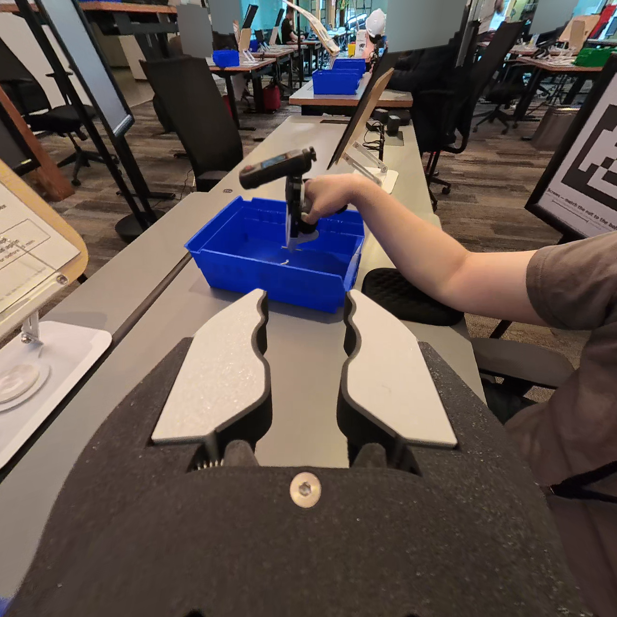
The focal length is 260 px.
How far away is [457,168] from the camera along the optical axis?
2800 millimetres

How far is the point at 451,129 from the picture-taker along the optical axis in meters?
1.749

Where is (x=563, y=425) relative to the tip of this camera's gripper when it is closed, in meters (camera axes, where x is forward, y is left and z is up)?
(0.173, -0.313, -0.152)

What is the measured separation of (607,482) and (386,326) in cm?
36.2

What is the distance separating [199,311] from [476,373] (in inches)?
18.80

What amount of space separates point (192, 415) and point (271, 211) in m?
0.576

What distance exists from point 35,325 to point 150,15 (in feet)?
9.004

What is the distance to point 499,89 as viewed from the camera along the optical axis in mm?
3447

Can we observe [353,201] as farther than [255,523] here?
Yes

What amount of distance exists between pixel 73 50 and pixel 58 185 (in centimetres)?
246.8

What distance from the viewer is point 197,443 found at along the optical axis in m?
0.061

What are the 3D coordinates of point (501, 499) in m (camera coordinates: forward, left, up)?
(0.052, -0.039, -0.038)

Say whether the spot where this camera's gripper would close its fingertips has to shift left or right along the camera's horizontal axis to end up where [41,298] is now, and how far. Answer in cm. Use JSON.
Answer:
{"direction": "left", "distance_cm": 32.0}

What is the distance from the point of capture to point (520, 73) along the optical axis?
11.464ft

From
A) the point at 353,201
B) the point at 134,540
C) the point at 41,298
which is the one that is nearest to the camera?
the point at 134,540

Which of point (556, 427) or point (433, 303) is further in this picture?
point (433, 303)

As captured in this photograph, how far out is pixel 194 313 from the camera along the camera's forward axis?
480 millimetres

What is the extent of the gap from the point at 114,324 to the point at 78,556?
0.519 m

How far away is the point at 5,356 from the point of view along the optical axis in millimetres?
409

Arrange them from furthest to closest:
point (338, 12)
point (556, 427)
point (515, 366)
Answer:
point (338, 12)
point (515, 366)
point (556, 427)

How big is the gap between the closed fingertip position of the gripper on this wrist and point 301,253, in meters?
0.476

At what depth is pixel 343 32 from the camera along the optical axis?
4.449 meters

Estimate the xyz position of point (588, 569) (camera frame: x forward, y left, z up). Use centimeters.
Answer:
(26.3, -28.5, -26.5)

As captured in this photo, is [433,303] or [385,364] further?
[433,303]

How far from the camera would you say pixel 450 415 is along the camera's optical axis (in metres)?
0.068

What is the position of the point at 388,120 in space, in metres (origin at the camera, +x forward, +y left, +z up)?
(1.363, -0.420, 0.989)

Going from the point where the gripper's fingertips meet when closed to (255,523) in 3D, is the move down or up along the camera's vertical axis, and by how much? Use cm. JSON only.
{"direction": "down", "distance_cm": 4.5}
